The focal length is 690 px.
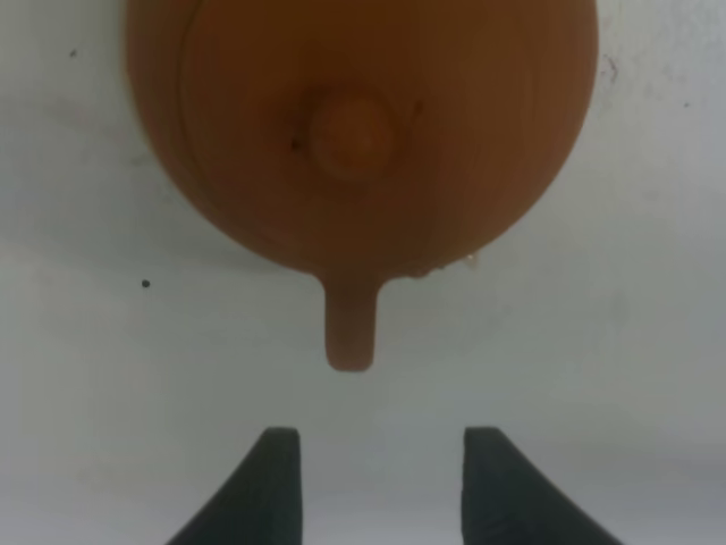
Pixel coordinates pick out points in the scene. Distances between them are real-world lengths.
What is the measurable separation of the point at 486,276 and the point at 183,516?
0.169m

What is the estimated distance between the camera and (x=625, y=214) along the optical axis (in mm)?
204

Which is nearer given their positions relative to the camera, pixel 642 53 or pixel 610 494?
pixel 642 53

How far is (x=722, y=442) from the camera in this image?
0.257 m

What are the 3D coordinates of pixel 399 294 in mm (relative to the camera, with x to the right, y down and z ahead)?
(12, 8, 223)

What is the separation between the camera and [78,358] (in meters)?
0.242

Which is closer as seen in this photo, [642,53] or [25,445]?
[642,53]

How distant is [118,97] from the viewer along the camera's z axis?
7.40 inches

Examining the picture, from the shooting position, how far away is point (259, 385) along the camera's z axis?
0.248 meters

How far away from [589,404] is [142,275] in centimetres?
16.0

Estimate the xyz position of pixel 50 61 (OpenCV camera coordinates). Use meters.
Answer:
(-0.082, -0.054, 0.183)

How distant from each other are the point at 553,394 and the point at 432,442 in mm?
49

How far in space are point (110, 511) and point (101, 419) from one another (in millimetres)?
54

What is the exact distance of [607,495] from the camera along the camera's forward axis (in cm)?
27.5

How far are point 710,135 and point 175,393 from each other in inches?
7.55

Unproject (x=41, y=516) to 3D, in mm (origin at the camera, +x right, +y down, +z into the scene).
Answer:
(-134, 103, 292)

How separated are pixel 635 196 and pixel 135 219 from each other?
148mm

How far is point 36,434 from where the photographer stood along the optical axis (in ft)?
0.867

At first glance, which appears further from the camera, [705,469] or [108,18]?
[705,469]

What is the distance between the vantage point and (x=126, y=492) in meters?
0.282

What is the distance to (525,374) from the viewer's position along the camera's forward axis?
24.1 cm
